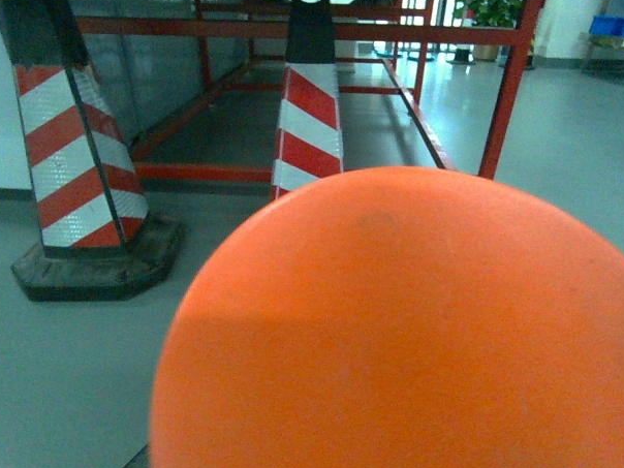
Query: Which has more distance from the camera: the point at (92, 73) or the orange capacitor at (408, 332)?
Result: The point at (92, 73)
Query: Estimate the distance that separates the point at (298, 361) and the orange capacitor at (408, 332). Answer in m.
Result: Approximately 0.019 metres
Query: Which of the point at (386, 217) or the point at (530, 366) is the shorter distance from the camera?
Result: The point at (530, 366)
